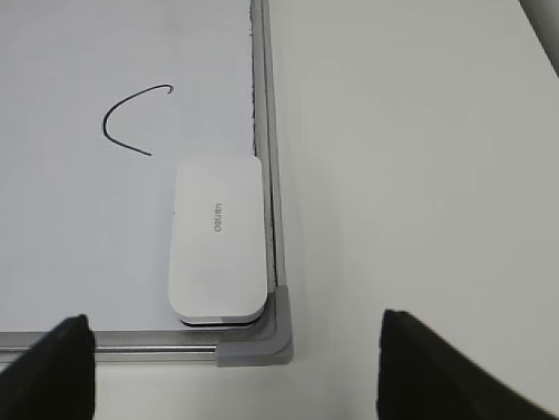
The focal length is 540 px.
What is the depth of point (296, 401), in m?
0.321
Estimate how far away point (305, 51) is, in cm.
50.3
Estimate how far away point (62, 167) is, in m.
0.423
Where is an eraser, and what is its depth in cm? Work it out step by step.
Pixel: (216, 240)
Edge pixels: (170, 239), (264, 239)
Size in the image = 264 - 170 = 94 px
True size ≈ 6.0 cm
Distance = focal length * true size / size in the image = 540 * 6.0 / 94 = 34.5 cm
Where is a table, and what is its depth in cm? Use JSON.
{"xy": [415, 156], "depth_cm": 42.8}
